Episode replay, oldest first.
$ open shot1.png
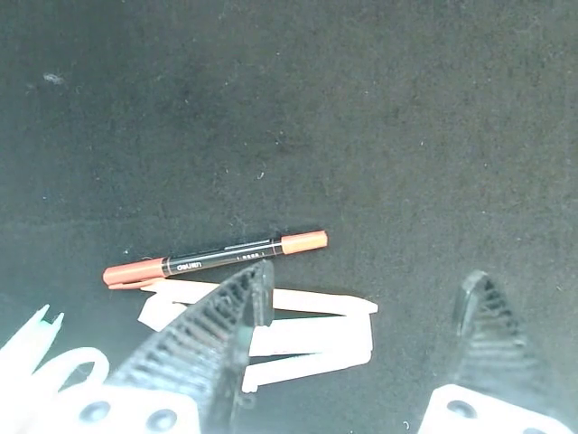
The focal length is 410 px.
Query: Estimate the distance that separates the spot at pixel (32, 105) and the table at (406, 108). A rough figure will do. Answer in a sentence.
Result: A string stretched from the spot at pixel (32, 105) to the table at (406, 108) would measure 232 mm.
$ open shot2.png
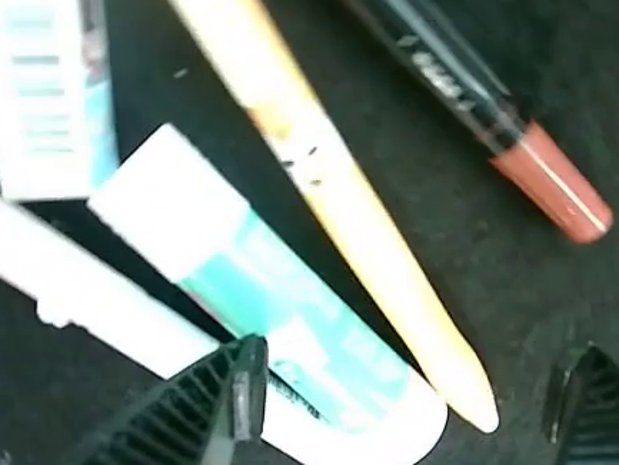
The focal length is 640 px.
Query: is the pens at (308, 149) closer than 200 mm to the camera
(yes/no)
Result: Yes.
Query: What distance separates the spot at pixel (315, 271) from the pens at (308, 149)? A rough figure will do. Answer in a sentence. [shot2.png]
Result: Measured point to point, the spot at pixel (315, 271) and the pens at (308, 149) are 31 mm apart.
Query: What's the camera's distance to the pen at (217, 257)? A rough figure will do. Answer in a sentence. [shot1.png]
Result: The photo places the pen at (217, 257) at a depth of 249 mm.
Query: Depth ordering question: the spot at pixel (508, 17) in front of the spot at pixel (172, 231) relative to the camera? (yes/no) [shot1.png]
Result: Yes.
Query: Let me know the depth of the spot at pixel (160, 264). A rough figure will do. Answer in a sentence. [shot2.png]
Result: In camera coordinates, the spot at pixel (160, 264) has a depth of 120 mm.
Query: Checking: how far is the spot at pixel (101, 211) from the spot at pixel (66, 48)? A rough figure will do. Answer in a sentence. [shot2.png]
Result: The distance from the spot at pixel (101, 211) to the spot at pixel (66, 48) is 28 mm.
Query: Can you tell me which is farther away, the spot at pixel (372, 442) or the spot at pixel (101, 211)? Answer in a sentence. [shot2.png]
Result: Of the spot at pixel (372, 442) and the spot at pixel (101, 211), the camera is farther from the spot at pixel (372, 442).
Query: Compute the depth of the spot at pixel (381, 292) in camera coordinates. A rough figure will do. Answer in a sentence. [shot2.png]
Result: The z-distance from the camera to the spot at pixel (381, 292) is 125 mm.
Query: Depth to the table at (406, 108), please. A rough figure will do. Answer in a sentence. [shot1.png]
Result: The distance from the camera to the table at (406, 108) is 230 mm.
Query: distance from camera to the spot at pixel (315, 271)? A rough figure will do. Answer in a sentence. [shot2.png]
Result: Along the camera's viewing axis, the spot at pixel (315, 271) is 135 mm out.
